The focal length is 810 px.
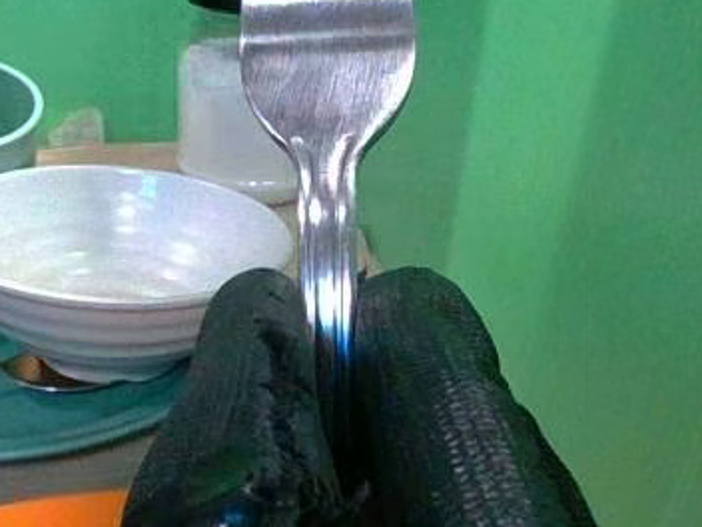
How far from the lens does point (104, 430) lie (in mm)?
273

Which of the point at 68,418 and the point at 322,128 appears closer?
the point at 322,128

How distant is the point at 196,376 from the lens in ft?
0.24

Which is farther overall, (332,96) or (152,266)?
(152,266)

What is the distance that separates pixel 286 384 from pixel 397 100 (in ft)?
0.18

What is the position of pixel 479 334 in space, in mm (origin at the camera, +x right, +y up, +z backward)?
(12, -7, -80)

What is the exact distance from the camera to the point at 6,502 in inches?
10.40

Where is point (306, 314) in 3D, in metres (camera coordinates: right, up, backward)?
(-0.005, -0.006, -0.089)

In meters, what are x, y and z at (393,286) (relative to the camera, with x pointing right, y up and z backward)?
(0.005, -0.003, -0.090)

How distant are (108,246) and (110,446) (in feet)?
0.30

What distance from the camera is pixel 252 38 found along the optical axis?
0.11 m

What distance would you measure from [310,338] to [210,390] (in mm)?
17

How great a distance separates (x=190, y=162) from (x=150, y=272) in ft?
0.39

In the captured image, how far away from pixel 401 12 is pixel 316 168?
2.6cm

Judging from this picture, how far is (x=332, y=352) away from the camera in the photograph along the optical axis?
0.298 feet

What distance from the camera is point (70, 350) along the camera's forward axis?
0.917 ft

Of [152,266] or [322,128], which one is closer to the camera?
[322,128]

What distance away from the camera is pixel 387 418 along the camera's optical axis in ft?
0.23

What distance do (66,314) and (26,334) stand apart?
2.4 cm

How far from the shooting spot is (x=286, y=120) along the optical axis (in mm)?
110

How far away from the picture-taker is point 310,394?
0.230 ft
